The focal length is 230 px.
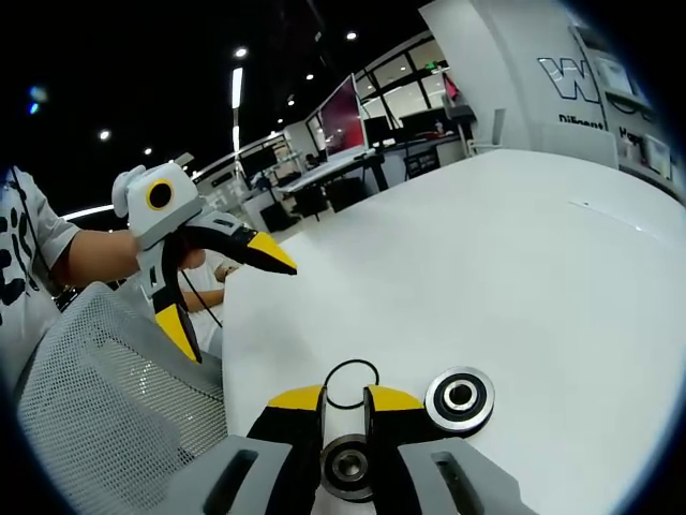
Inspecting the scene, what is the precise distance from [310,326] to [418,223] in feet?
0.785

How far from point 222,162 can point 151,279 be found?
525.7 centimetres

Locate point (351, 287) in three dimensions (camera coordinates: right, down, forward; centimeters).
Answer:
(0.6, 1.6, 26.5)

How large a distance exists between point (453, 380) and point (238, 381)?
0.195m

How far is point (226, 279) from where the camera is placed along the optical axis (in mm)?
457

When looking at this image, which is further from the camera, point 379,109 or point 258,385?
point 379,109

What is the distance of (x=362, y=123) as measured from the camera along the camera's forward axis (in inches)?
19.33

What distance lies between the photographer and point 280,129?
4.220 m

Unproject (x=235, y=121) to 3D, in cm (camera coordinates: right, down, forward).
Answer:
(-193.2, -266.1, 298.7)

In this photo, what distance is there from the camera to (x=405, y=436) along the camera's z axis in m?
0.062

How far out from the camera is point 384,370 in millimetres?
158

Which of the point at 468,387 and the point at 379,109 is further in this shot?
the point at 379,109

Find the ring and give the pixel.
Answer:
(352, 383)

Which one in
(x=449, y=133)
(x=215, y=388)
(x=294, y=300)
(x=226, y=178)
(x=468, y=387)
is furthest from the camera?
(x=226, y=178)

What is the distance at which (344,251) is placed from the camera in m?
0.352

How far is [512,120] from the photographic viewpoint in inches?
46.75

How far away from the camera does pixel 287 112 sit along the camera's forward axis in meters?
3.705

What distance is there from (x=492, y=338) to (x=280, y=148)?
5.290 metres
